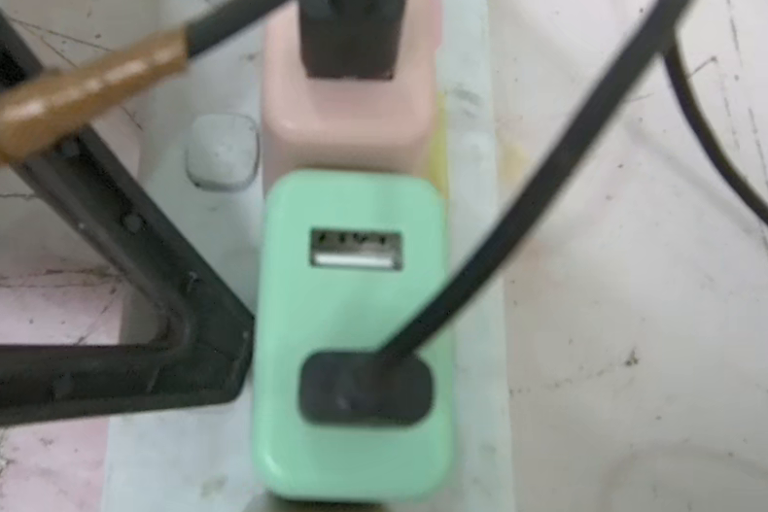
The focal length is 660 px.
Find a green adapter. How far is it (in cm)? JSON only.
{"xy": [355, 232], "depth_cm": 9.2}
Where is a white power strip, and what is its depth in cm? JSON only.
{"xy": [180, 475], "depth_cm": 12.6}
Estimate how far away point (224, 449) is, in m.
0.127
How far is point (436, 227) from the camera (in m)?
0.094
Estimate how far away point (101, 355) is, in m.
0.104
